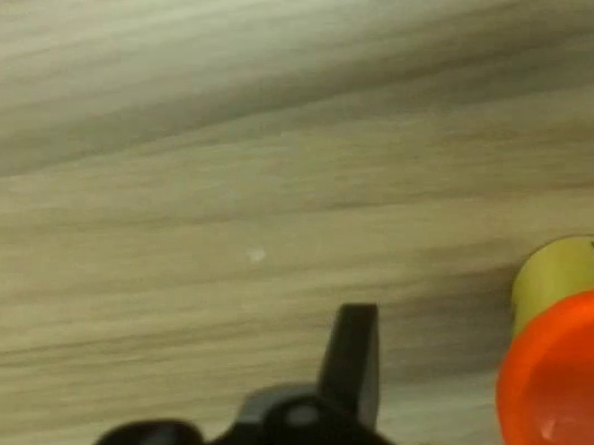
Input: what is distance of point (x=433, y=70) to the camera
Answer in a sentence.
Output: Point (x=433, y=70) appears at a camera distance of 0.196 m.
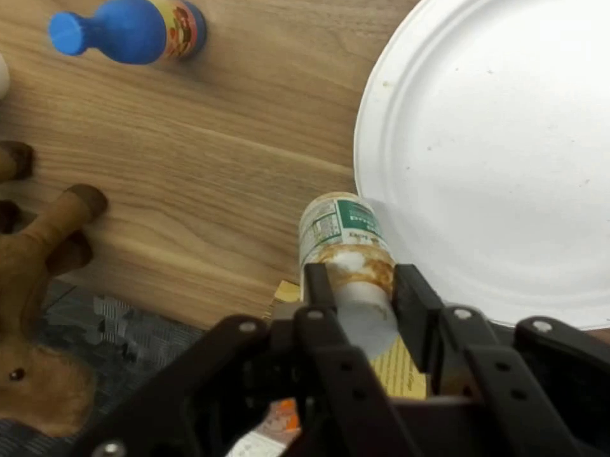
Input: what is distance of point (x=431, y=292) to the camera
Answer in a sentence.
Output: Point (x=431, y=292) appears at a camera distance of 0.146 m.
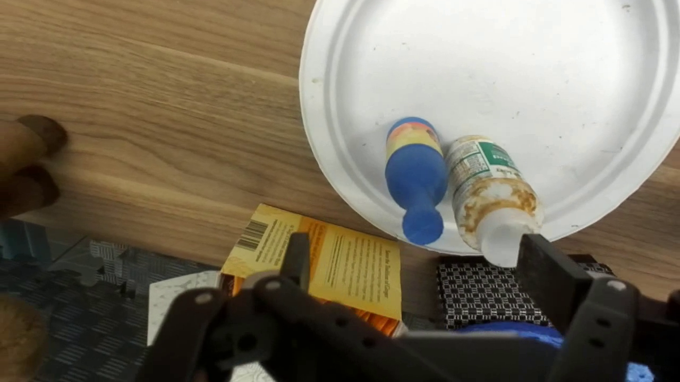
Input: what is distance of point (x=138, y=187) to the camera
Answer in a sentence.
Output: Point (x=138, y=187) appears at a camera distance of 0.302 m.
